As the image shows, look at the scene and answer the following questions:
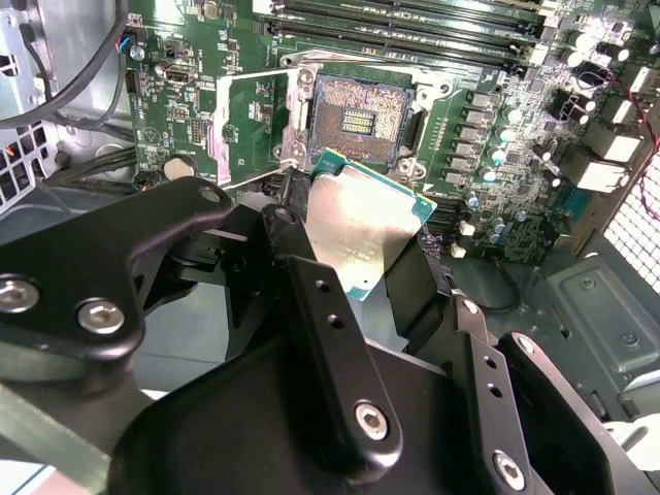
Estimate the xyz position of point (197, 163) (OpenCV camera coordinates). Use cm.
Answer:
(-8.9, -5.6, 27.6)

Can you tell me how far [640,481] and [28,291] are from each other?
117 mm

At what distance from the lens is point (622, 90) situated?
23.2 cm

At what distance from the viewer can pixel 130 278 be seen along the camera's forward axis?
7.2cm

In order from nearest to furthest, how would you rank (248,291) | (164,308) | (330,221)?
(248,291), (330,221), (164,308)

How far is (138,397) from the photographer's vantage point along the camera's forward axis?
6.4 cm

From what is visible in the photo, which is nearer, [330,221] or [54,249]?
[54,249]

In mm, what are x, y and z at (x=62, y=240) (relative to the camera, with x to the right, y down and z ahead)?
(-47, -1, 72)

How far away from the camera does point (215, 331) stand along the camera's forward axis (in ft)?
0.729

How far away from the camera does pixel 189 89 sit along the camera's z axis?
0.247m

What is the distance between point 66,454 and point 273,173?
233mm

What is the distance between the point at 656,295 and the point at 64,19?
367 mm

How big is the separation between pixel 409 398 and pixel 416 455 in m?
0.012

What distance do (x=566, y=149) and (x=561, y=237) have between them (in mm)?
59

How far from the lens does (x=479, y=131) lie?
0.257 m

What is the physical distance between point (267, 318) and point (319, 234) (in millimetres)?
59

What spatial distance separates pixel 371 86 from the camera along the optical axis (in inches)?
9.48

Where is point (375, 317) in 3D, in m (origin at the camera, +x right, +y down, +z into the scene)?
(0.030, 0.045, 0.257)

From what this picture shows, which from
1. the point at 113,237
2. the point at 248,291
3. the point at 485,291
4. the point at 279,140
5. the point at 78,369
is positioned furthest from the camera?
the point at 485,291

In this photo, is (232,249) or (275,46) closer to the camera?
(232,249)

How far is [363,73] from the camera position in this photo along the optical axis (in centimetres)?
23.8

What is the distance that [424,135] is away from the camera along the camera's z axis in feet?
0.853

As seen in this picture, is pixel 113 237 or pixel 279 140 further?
pixel 279 140
